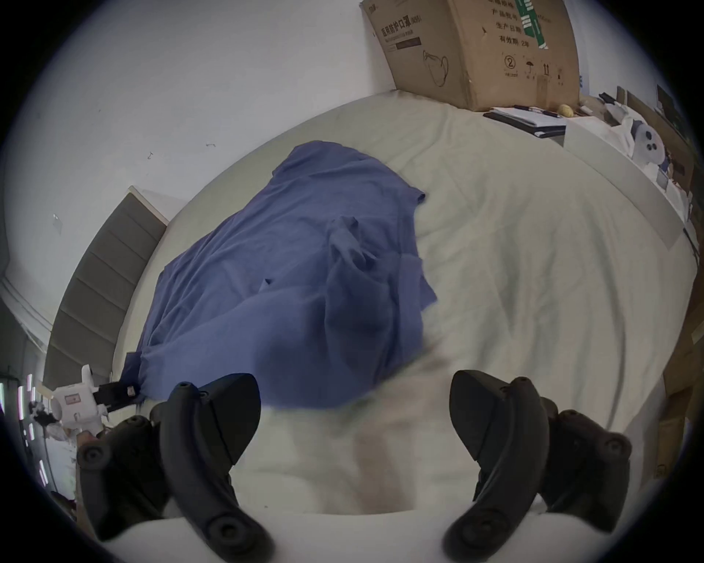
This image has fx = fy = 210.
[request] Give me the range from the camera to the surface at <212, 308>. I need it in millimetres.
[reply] 252 millimetres.
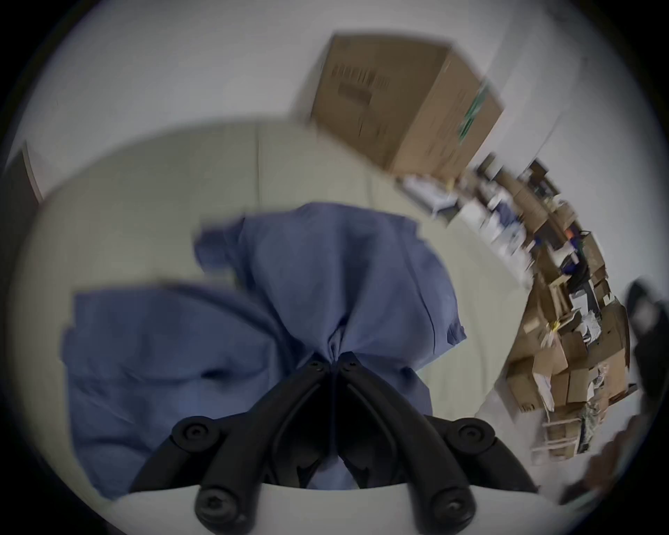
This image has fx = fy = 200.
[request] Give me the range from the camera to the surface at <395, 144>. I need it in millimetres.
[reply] 493 millimetres.
